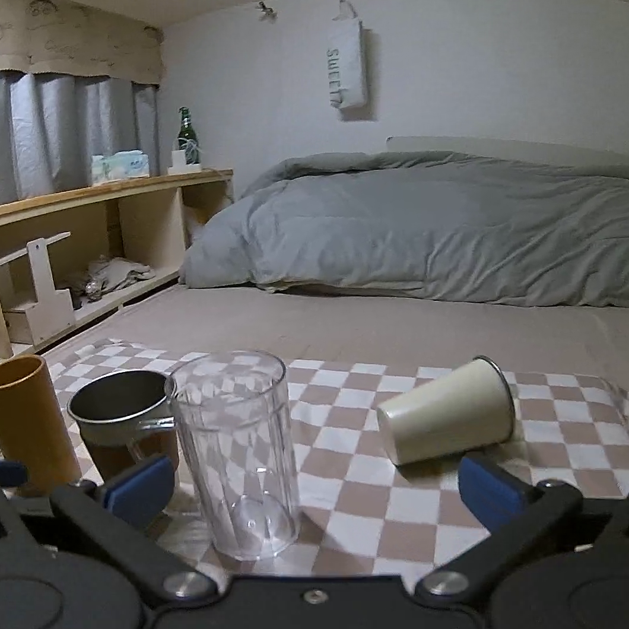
the cream paper cup @ (x=466, y=408) major axis length (mm) ... 115
width of the cream paper cup @ (x=466, y=408) (mm) ... 64
3D distance between the cream paper cup @ (x=466, y=408) and the checkered cloth @ (x=374, y=515) (mm) ... 115
the tan tumbler @ (x=18, y=397) depth estimate (mm) ... 297
